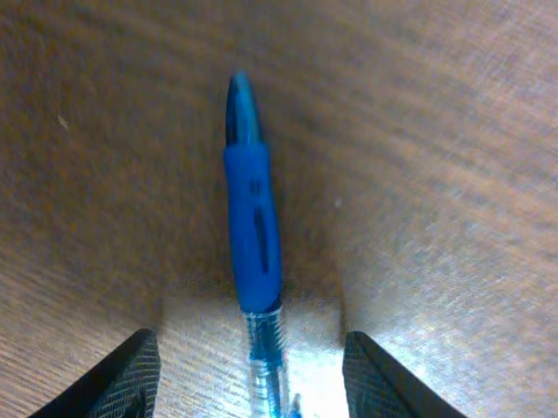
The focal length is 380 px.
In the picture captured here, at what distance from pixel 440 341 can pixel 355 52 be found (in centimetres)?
8.0

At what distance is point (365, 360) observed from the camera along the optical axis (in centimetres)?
7.8

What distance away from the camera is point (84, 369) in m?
0.102

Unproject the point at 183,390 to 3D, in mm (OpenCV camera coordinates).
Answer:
(-27, 51, 103)

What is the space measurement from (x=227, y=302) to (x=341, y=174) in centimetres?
4.6

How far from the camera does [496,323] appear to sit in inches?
4.14

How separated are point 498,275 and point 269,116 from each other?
2.90 inches

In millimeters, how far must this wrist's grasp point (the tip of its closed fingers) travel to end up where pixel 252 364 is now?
8

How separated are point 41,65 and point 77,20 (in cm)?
1.5

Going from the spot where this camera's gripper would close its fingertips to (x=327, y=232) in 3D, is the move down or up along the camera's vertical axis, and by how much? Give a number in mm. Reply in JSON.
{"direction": "up", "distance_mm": 28}

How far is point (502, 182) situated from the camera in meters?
0.101

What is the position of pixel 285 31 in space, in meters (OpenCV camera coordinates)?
(0.001, -0.045, 0.095)

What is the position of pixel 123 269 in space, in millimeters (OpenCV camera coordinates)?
(-42, 17, 99)

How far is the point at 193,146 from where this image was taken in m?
0.097

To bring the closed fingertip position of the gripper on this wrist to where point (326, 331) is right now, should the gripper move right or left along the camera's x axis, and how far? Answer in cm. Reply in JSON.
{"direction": "right", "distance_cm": 2.0}

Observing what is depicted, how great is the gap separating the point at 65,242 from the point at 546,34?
0.135 m

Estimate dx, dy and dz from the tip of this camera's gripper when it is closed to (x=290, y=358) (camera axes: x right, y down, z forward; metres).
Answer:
(0.010, 0.006, 0.009)

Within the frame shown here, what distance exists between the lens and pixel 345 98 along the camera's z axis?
9.7cm

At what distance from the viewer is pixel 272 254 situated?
91mm

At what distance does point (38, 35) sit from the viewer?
9.2 cm

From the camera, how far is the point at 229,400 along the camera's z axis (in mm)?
104
